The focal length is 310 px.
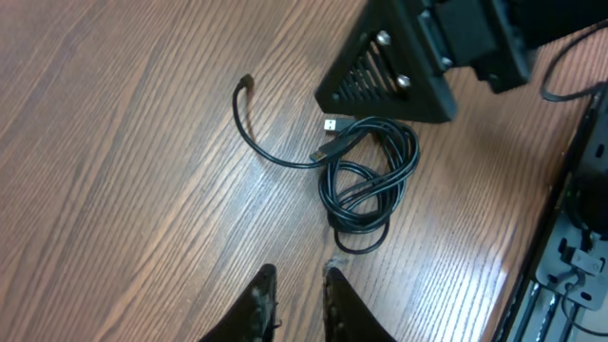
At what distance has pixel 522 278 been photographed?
32.4 centimetres

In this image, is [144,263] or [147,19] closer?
[144,263]

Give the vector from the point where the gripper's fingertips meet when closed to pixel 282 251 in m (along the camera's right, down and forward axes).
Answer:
(-0.023, 0.053, 0.239)

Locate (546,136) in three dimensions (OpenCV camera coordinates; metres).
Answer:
(0.282, -0.041, 0.356)

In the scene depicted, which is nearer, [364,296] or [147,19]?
[364,296]

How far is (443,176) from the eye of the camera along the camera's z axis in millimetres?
348

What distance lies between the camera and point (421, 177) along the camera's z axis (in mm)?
348

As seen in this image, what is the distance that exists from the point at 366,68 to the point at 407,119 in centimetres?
3.3

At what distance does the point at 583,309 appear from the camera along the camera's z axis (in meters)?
0.309

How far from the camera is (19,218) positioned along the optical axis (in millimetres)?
338

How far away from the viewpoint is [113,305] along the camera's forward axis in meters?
0.325

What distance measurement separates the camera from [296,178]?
0.347 meters

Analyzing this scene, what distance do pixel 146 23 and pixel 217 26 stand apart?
3.40 inches

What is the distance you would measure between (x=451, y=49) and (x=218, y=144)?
0.275 metres

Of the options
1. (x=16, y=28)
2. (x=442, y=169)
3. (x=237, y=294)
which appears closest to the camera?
(x=237, y=294)

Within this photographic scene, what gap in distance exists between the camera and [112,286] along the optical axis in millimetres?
328

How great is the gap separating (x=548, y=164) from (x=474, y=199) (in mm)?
98

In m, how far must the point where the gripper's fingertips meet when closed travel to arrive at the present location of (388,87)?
0.104

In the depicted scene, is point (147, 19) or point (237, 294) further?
point (147, 19)

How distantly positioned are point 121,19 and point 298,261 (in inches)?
14.19

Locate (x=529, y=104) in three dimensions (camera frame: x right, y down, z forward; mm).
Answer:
(266, -80, 362)

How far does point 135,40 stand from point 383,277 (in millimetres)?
400

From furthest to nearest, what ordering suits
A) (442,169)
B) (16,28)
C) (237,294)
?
(16,28) → (442,169) → (237,294)

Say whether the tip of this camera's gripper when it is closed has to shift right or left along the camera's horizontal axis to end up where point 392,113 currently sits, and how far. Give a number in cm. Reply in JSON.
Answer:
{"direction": "right", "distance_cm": 4.7}

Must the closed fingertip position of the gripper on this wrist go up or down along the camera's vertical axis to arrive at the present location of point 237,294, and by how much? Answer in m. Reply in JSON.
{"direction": "down", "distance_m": 0.097}

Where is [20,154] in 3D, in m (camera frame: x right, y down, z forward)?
(-0.324, -0.020, 0.349)

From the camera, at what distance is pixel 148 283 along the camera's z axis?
1.077ft
